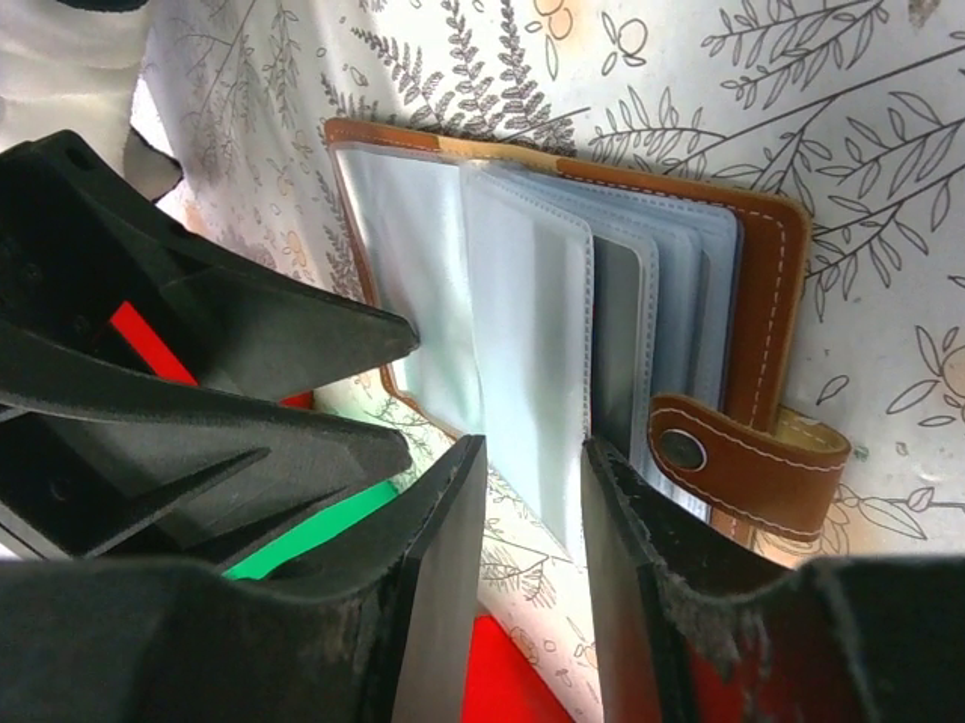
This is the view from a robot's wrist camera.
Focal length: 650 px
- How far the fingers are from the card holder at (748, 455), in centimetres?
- Roughly 5.0 cm.
